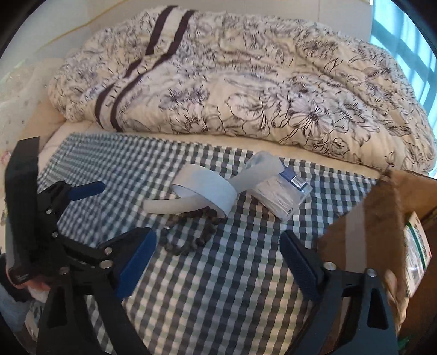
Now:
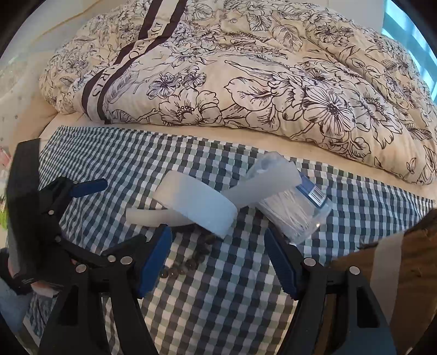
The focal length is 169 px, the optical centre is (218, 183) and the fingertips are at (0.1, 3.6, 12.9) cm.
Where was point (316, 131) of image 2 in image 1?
[300, 135]
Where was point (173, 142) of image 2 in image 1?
[182, 147]
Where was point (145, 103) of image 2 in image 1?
[158, 115]
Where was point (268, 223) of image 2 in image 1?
[262, 208]
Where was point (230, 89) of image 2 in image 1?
[229, 104]
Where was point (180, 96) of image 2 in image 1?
[188, 109]
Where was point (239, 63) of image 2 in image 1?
[236, 81]
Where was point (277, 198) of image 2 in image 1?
[267, 186]
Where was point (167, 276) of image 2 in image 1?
[179, 254]
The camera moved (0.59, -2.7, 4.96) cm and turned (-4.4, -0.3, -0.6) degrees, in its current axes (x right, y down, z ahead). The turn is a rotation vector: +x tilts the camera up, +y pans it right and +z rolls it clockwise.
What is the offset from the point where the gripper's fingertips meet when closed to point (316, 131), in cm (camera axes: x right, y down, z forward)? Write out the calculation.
In image 1: (300, 135)
Lens distortion: too large to triangulate
Depth: about 19.3 cm
Right of the camera: about 13.3 cm
Down from the camera: about -7.0 cm
Offset = (right, down, depth) - fingertips = (13.3, -7.0, 19.3) - (0.1, 3.6, 12.9) = (13.2, -10.6, 6.4) cm
Is that point where the fingertips would close? no
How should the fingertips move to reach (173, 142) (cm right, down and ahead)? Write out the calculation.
In image 1: (182, 147)
Lens distortion: too large to triangulate
Depth: about 25.2 cm
Right of the camera: about -7.0 cm
Down from the camera: about -6.4 cm
Offset = (right, down, depth) - fingertips = (-7.0, -6.4, 25.2) - (0.1, 3.6, 12.9) = (-7.1, -10.0, 12.3) cm
Is that point where the fingertips would close? no
